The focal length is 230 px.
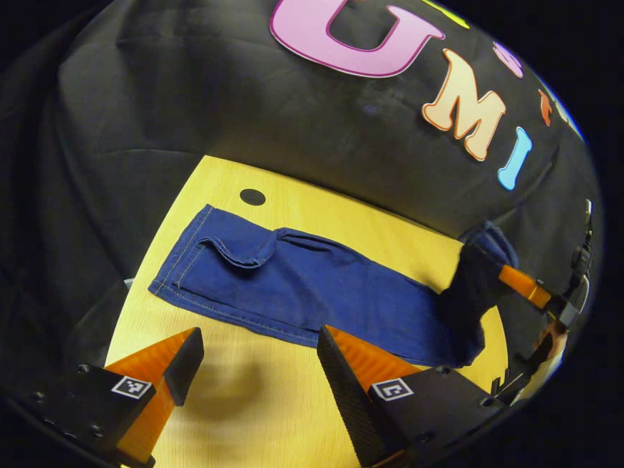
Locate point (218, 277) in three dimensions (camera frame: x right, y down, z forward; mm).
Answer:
(-122, 66, 277)

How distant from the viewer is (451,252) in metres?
0.705

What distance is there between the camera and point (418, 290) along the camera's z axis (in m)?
0.453

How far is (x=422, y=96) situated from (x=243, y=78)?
37.6cm

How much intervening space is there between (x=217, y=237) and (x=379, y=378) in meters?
0.309

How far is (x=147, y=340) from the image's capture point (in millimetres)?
182

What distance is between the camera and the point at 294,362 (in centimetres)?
24.6

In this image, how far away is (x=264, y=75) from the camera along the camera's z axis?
1.091 feet

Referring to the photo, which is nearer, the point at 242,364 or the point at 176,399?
the point at 176,399

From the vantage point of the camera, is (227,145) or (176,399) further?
(227,145)

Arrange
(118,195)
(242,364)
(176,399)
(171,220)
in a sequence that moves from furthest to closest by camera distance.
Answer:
(118,195) → (171,220) → (242,364) → (176,399)

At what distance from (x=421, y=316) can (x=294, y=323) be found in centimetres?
28.1

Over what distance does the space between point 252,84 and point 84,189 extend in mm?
502

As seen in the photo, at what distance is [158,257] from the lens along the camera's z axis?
0.872 ft

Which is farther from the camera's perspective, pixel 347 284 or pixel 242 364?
pixel 347 284

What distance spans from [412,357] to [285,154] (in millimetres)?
533

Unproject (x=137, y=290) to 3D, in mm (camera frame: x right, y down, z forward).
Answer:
(-216, 82, 218)

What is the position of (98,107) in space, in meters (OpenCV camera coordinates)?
(-0.429, -0.327, 0.245)

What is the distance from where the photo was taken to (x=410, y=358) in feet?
1.017

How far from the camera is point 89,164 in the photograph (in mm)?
323

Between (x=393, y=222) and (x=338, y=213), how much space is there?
194mm

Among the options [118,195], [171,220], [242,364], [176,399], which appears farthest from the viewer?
[118,195]

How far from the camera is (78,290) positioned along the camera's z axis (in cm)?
36.1
